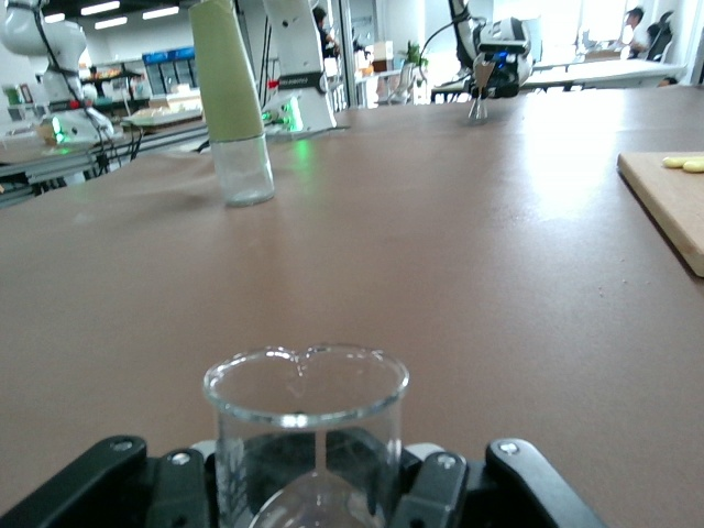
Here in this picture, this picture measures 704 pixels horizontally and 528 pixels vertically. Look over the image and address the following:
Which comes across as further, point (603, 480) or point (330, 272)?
point (330, 272)

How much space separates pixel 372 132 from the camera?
104.9 cm

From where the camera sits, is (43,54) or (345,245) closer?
(345,245)

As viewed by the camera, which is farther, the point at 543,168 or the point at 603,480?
the point at 543,168

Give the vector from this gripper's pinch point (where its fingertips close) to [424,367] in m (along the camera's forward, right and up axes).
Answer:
(0.065, 0.048, 0.005)

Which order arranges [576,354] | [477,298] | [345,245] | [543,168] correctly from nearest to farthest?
[576,354], [477,298], [345,245], [543,168]

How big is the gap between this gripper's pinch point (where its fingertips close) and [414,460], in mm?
52

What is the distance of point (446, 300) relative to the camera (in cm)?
28.9

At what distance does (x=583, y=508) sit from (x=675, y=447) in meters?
0.120

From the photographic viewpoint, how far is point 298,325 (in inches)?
10.98

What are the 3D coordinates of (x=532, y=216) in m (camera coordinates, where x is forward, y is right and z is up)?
(0.422, 0.177, 0.049)

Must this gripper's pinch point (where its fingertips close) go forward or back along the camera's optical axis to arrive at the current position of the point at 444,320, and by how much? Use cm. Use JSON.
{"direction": "forward", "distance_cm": 10.4}

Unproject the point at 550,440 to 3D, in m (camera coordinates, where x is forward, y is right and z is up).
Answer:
(0.178, 0.082, -0.074)

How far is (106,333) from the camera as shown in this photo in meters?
0.292

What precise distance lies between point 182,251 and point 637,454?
1.291 feet

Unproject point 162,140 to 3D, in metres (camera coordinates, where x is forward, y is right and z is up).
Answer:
(1.646, -0.749, 0.488)

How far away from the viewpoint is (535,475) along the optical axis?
96mm

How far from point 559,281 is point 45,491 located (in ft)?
0.984

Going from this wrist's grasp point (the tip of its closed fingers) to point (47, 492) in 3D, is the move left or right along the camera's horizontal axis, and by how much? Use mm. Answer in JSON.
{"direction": "left", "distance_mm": 52}

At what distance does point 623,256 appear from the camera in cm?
32.4

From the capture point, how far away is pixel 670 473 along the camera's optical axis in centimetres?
15.9

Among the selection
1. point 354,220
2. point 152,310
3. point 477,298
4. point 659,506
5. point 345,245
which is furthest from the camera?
point 354,220

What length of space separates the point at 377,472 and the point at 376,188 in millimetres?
486

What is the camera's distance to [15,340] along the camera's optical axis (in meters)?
0.294

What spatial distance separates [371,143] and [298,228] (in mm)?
504

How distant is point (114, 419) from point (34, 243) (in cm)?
38.9

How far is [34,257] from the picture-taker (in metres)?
0.448
